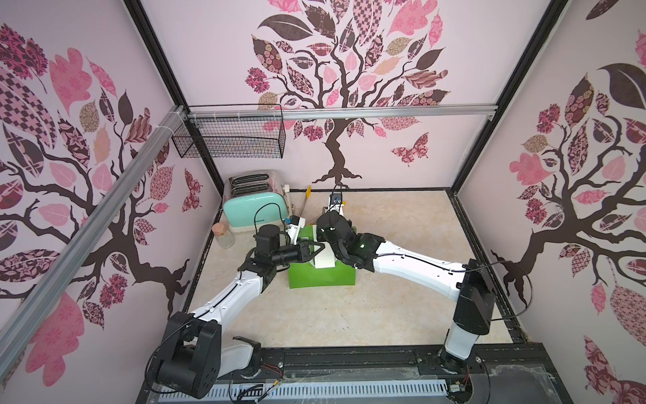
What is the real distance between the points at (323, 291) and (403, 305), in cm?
29.5
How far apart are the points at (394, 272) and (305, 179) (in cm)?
81.0
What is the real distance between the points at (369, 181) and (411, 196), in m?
0.221
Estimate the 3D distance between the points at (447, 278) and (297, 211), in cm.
77.8
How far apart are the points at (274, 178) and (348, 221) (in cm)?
47.7
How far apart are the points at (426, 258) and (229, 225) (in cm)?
83.8
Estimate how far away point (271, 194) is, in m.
0.987
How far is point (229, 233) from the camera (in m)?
1.019
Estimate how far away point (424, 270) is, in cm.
50.3
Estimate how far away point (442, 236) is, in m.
1.062
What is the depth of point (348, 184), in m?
1.260
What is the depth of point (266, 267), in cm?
63.9
